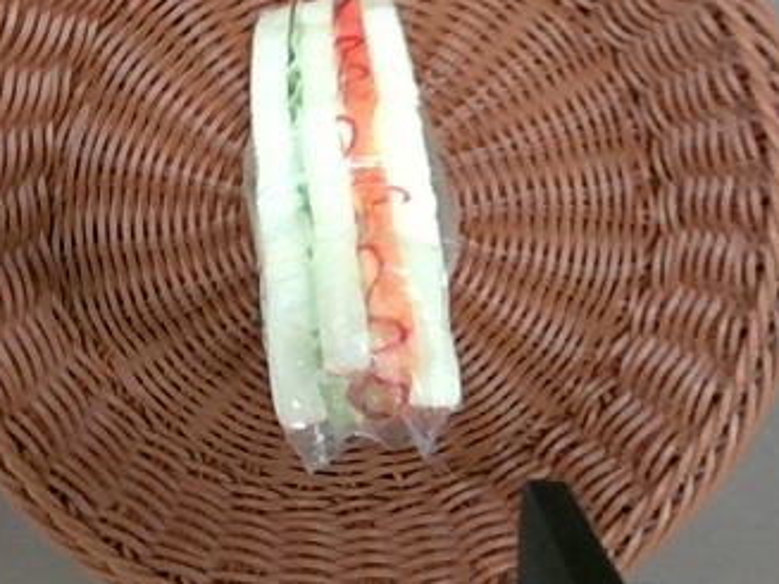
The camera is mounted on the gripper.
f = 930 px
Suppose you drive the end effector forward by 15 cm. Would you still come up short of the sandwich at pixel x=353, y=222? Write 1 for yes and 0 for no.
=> 0
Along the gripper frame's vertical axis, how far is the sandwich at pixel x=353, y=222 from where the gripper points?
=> 1.3 in up
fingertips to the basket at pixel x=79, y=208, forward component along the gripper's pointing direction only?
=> about 7.2 in
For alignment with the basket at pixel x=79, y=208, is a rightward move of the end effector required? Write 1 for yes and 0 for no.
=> 0
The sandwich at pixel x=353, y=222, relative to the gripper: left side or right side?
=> right
